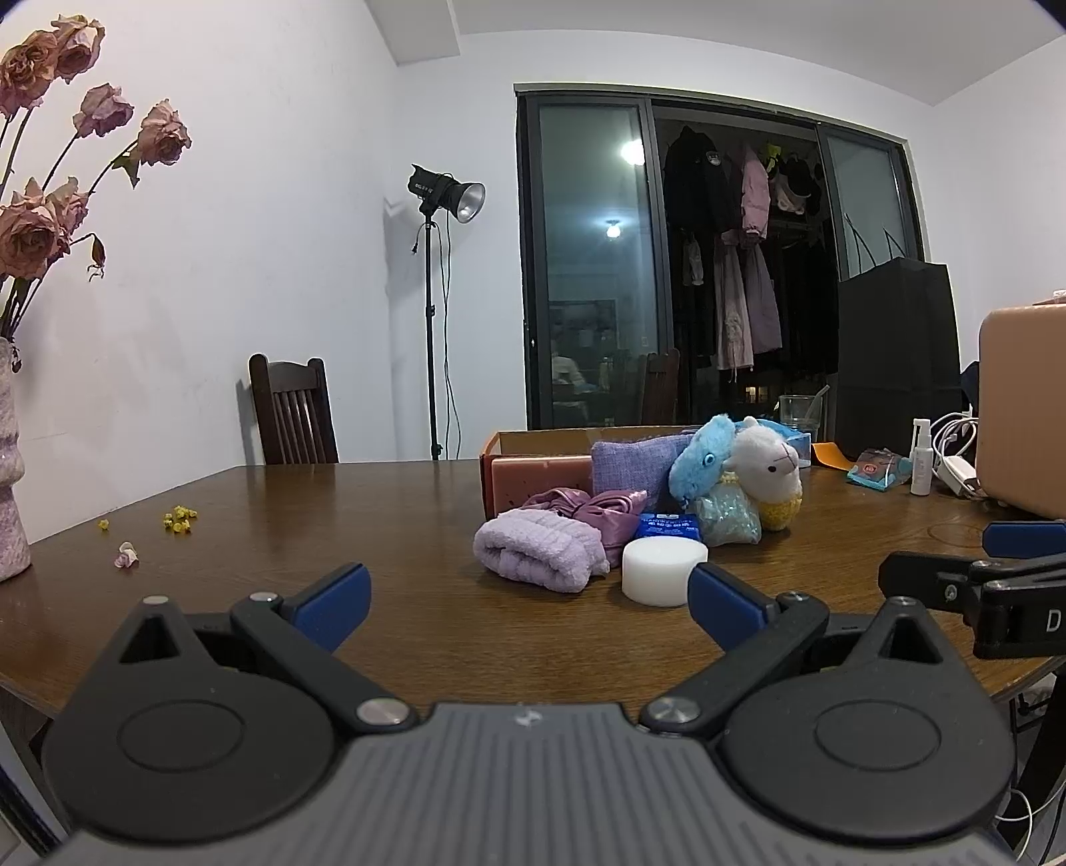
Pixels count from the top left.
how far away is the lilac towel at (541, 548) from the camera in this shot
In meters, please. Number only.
0.336
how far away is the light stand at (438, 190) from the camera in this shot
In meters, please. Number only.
1.755
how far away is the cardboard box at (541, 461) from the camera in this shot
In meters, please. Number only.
0.465
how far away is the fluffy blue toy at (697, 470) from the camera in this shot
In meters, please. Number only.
0.403
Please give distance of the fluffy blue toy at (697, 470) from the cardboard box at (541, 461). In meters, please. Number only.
0.144
